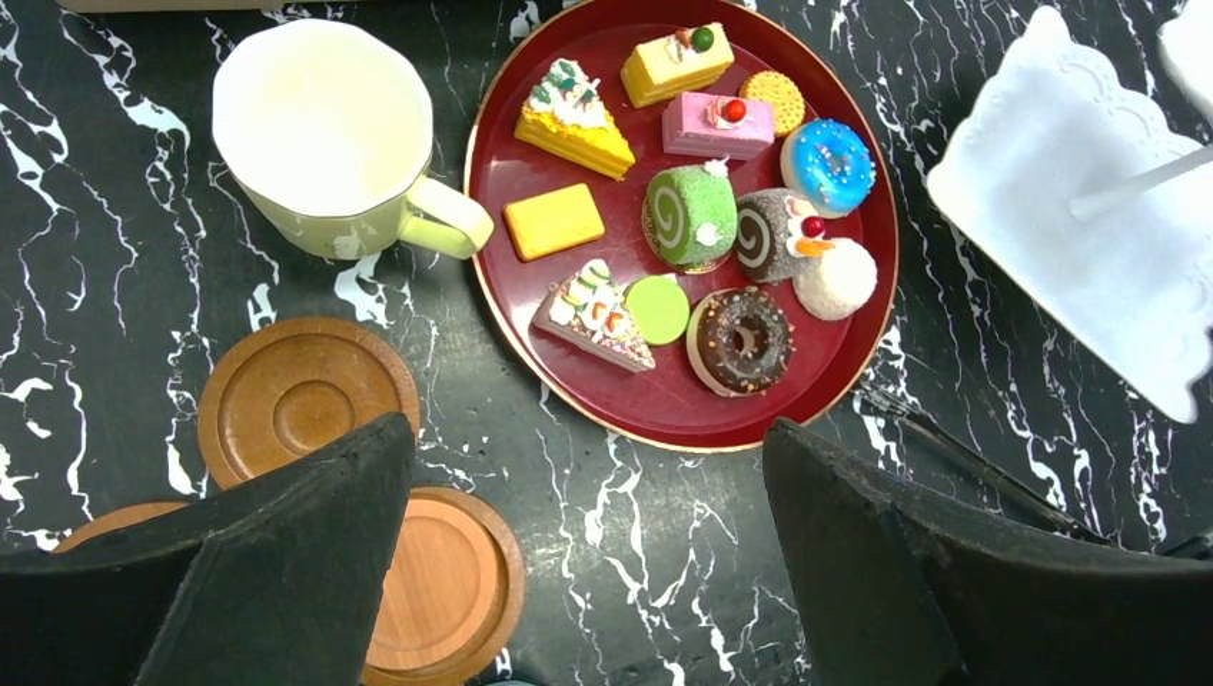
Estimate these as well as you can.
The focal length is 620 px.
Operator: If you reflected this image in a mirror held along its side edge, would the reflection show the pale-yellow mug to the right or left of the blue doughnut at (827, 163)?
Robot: Right
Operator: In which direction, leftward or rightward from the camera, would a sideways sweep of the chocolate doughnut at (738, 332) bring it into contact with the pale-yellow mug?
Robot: Leftward
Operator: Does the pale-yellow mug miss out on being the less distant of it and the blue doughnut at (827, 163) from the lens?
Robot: No
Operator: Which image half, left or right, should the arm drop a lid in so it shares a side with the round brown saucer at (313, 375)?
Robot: Left
